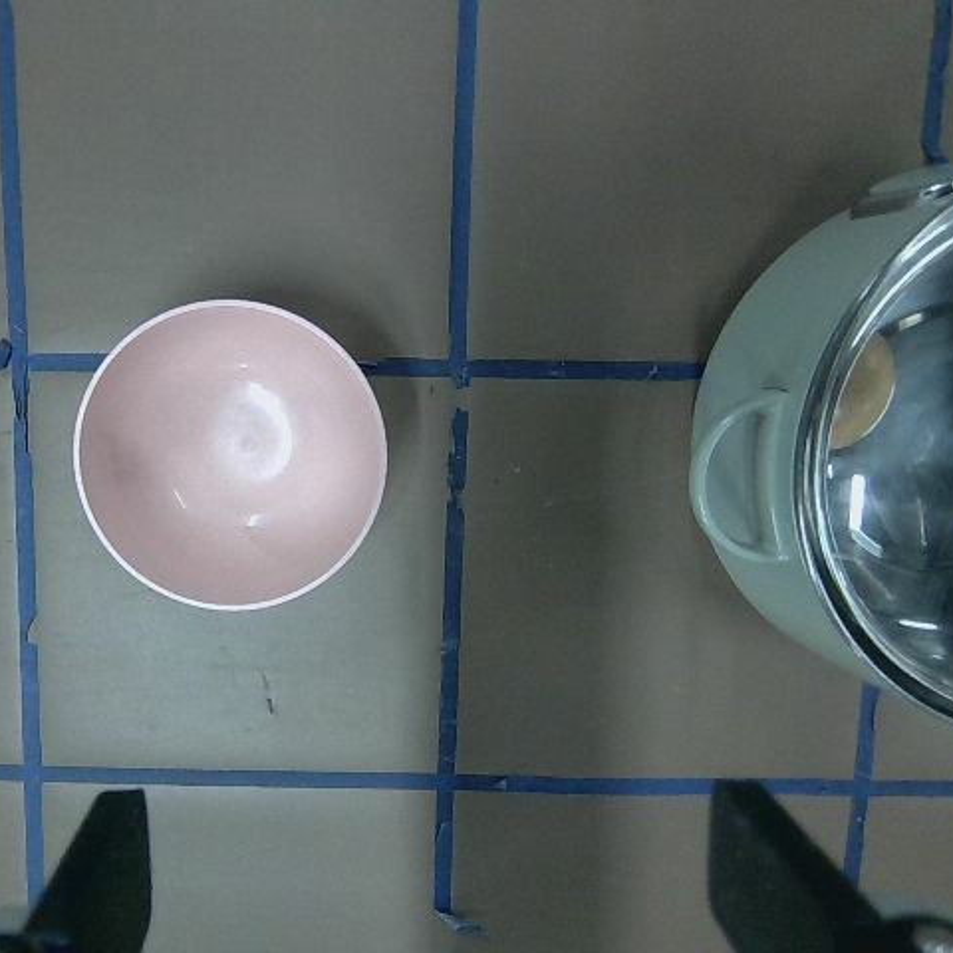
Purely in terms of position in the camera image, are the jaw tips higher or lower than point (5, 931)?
Higher.
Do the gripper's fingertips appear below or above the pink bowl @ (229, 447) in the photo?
Below.
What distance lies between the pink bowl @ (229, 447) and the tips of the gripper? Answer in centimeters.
35.5 centimeters.
